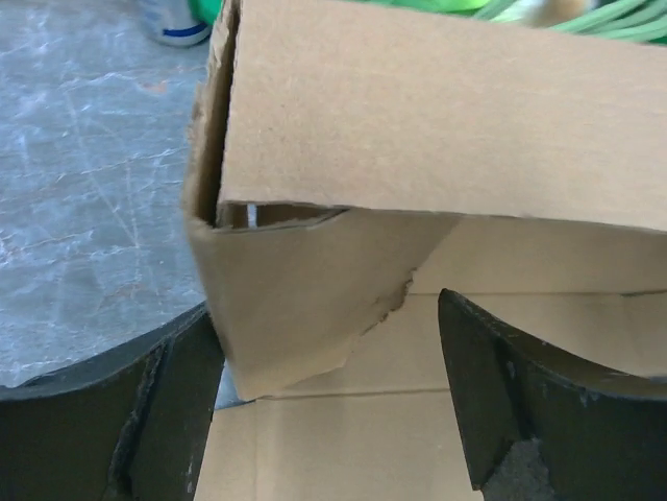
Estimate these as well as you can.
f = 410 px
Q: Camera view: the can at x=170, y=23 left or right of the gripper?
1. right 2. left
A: 2.
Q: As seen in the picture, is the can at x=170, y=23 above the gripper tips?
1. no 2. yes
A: 2.
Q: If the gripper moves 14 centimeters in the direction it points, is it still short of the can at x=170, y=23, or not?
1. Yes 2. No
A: 1.
